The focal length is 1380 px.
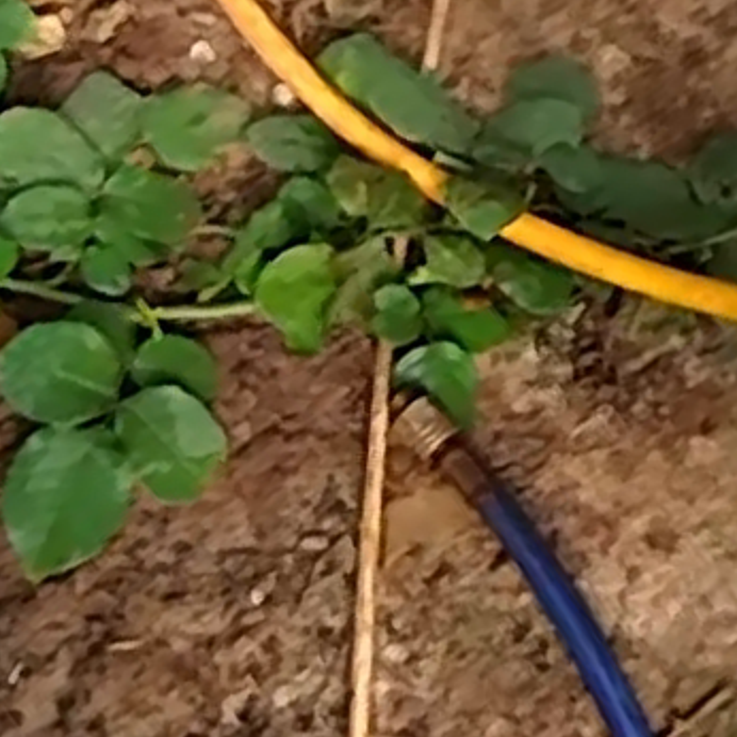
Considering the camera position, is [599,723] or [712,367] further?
[712,367]

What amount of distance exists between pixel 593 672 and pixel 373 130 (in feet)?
0.788

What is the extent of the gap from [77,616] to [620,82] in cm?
34.9

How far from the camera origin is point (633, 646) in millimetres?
538

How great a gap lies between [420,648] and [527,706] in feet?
0.146

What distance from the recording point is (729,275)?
59.8 centimetres

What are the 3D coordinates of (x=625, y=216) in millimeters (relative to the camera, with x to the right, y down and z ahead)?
(111, -66, 609)

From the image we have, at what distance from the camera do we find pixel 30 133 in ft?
1.879

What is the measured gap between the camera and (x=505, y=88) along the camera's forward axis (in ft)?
2.107

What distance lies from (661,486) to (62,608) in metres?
0.239

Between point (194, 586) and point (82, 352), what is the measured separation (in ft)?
0.321

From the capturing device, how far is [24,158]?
0.566 metres

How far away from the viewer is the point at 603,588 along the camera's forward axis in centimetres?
54.6

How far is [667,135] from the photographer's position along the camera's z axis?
636 mm

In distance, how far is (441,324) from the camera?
56.7 centimetres

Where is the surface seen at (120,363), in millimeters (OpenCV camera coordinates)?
(-96, -2, 526)

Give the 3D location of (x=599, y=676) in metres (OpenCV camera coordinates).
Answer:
(0.085, 0.114, 0.521)

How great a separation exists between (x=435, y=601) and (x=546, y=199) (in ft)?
0.623

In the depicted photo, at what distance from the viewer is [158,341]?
0.540m
